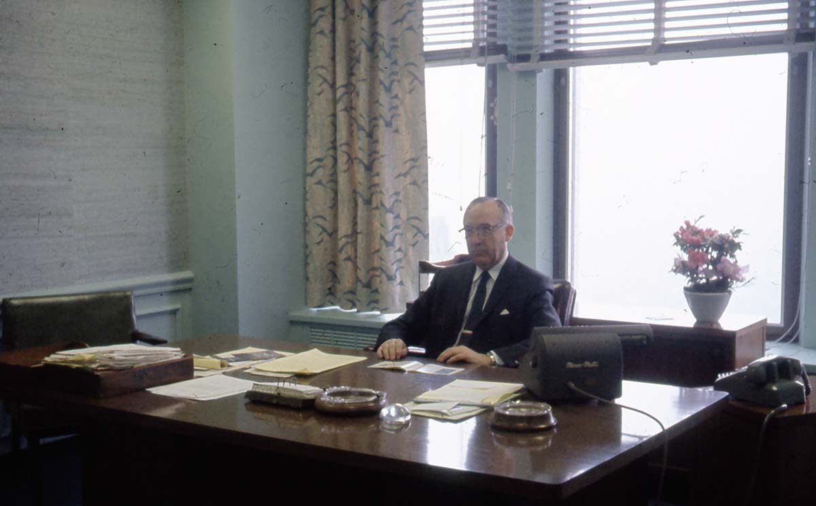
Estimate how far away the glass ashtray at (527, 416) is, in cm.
179.1
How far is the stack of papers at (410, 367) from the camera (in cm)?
250.2
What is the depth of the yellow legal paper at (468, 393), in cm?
211.1
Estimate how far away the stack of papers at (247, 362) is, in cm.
259.8
